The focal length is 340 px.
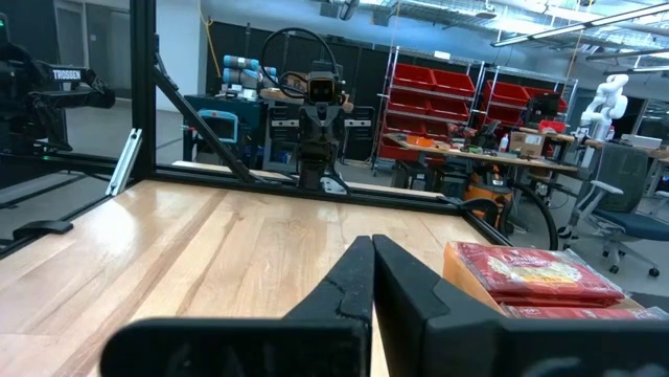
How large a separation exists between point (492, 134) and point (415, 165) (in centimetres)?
96.8

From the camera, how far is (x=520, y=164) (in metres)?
3.079

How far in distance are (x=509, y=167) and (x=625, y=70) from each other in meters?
3.097

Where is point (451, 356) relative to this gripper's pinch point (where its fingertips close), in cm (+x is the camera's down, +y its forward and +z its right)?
(0.5, -6.1, 0.6)

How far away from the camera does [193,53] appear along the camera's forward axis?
15.764 ft

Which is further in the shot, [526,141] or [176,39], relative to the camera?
[176,39]

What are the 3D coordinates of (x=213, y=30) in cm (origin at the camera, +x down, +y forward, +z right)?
(-202.3, 425.8, -155.6)

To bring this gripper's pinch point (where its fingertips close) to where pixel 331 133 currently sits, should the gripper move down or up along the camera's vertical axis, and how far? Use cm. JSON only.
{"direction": "up", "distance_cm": 11.5}

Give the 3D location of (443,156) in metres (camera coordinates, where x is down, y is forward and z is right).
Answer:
(-0.325, 3.245, 1.035)

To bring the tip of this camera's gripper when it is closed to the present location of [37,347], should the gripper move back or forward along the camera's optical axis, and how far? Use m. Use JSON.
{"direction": "forward", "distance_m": 0.177}

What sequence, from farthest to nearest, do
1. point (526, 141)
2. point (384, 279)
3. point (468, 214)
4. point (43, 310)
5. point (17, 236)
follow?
point (526, 141)
point (468, 214)
point (17, 236)
point (43, 310)
point (384, 279)

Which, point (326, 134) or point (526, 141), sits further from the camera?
point (526, 141)

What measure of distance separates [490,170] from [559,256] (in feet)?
9.788

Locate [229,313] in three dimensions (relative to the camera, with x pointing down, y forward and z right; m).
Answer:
(0.133, 0.364, -0.116)

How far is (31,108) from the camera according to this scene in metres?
0.658

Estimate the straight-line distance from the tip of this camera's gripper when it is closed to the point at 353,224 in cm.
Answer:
54.9

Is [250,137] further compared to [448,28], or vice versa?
[448,28]

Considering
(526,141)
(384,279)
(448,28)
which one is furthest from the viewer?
(448,28)

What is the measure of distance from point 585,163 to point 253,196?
11.792 feet

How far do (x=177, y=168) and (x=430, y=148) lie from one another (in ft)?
8.712

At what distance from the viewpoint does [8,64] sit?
1.991ft

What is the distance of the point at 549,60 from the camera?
470.1cm

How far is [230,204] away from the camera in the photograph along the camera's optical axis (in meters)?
0.661

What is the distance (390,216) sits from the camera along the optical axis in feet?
2.399

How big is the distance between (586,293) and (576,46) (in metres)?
5.621

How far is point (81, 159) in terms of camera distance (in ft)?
2.362

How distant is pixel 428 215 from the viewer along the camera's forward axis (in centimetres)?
77.5
